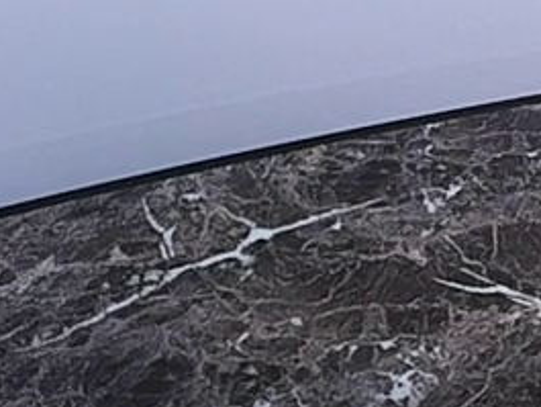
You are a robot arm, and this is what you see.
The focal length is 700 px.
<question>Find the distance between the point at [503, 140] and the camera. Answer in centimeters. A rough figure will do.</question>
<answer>Its depth is about 60 centimeters.</answer>
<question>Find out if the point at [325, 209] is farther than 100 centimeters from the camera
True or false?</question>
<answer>false</answer>
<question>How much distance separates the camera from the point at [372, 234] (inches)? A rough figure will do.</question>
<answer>About 20 inches from the camera.</answer>
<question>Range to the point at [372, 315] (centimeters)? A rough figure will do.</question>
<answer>The depth is 46 centimeters.</answer>
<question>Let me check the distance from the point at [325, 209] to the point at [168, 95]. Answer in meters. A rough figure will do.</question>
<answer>0.16 meters</answer>
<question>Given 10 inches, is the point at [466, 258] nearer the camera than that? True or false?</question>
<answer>false</answer>
